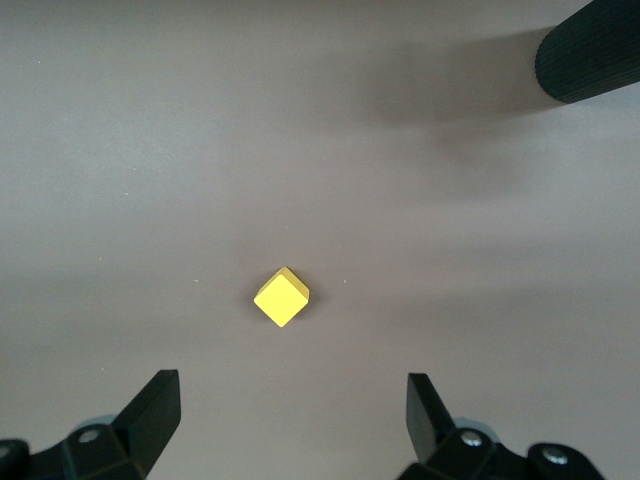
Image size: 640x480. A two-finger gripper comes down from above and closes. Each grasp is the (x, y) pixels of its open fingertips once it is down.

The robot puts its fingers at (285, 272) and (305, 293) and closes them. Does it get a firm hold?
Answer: No

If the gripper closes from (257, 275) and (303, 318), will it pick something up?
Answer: Yes

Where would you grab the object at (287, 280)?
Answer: [[258, 274], [309, 312]]

